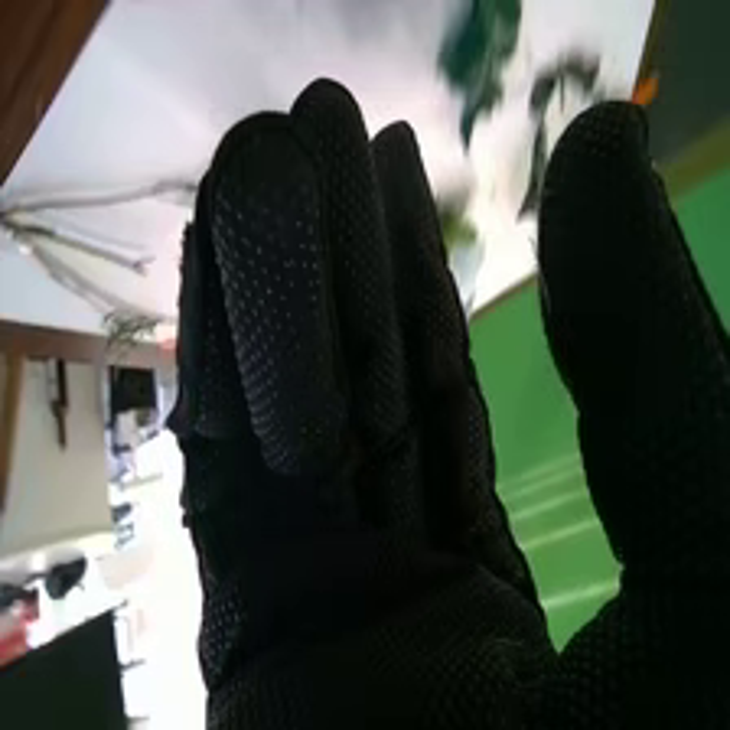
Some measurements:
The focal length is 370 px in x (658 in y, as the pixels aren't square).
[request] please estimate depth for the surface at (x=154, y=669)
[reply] 293.4 cm
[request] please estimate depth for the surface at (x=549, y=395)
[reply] 126.8 cm
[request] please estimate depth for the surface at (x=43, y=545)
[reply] 73.1 cm
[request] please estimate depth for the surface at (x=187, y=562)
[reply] 288.1 cm
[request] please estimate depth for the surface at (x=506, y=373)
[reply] 132.2 cm
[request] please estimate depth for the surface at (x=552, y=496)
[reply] 124.8 cm
